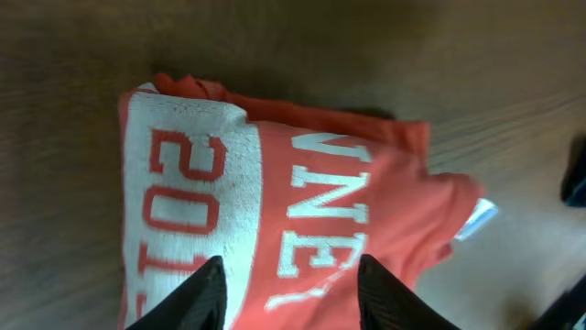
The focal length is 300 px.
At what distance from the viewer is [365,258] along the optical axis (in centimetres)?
8.8

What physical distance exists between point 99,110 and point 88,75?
0.02m

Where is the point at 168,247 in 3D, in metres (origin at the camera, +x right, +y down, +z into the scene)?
(-0.046, 0.030, 0.108)

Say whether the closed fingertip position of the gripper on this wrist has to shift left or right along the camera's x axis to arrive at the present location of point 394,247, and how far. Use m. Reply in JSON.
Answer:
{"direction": "right", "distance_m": 0.054}

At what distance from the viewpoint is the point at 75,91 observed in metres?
0.14

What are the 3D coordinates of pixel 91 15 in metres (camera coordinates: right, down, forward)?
(-0.093, -0.068, 0.134)

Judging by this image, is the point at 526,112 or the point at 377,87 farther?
the point at 526,112

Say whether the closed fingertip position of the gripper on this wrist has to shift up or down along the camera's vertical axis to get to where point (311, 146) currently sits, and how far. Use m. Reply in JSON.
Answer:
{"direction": "up", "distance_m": 0.042}

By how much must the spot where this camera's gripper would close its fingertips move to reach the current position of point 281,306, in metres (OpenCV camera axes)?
(-0.005, 0.029, 0.037)

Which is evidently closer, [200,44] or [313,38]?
[200,44]

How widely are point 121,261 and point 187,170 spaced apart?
8.4 centimetres

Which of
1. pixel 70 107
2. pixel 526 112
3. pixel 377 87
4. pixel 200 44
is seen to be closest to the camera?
pixel 70 107

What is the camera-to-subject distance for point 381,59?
220 mm

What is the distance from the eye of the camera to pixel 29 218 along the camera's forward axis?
133 millimetres

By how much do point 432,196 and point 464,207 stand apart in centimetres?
3.1

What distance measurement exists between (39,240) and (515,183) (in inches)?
17.00

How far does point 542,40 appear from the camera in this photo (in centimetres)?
33.2

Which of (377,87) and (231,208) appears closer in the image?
(231,208)

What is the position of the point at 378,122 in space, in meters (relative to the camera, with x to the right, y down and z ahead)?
(0.055, -0.028, 0.195)

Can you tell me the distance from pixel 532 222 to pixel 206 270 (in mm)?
452

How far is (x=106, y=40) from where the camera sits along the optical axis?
0.14 m

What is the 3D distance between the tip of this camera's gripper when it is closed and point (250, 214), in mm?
29

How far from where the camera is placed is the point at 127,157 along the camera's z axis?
0.11m

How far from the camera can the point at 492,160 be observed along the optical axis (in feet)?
1.03

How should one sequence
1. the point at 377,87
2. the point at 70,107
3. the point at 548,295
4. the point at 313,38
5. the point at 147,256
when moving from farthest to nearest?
the point at 548,295
the point at 377,87
the point at 313,38
the point at 70,107
the point at 147,256

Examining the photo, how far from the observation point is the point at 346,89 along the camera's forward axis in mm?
209

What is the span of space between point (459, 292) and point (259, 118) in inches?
11.80
